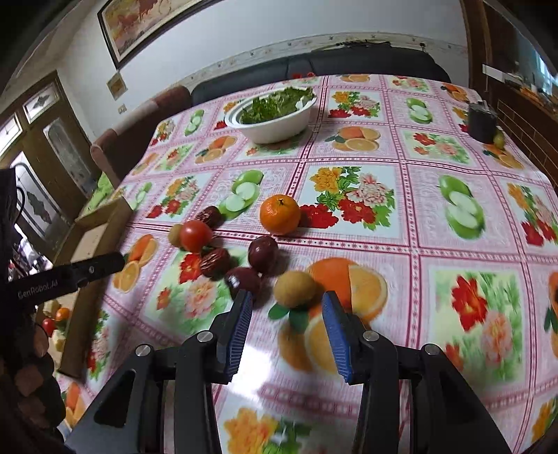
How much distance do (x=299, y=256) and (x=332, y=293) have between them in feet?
0.21

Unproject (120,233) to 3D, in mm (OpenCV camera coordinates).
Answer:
(-267, -12, 274)

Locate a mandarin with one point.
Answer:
[279, 213]

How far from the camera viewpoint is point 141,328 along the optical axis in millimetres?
164

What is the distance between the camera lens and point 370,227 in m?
0.17

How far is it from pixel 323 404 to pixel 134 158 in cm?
159.1

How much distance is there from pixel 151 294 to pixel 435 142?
0.41m

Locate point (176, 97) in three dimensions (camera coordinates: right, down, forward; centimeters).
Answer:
(-89.0, -116.7, 130.3)

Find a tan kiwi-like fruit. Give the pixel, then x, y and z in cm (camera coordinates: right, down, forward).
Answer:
(294, 288), at (0.6, 3.1, 13.8)

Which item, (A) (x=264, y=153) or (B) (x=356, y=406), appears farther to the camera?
(A) (x=264, y=153)

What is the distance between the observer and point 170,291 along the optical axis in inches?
7.27

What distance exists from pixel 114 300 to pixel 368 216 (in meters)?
0.30

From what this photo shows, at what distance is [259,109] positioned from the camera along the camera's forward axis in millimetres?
291

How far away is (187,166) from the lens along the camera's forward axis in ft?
1.13

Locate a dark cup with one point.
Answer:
(481, 122)

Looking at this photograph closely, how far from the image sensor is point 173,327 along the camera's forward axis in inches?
6.23

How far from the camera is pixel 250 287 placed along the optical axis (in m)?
0.15

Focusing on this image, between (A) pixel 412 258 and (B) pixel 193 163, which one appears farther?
(B) pixel 193 163

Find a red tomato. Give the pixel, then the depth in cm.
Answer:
(195, 236), 18.8 cm

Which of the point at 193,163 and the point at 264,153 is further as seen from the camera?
the point at 193,163

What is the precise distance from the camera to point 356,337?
3.03 inches
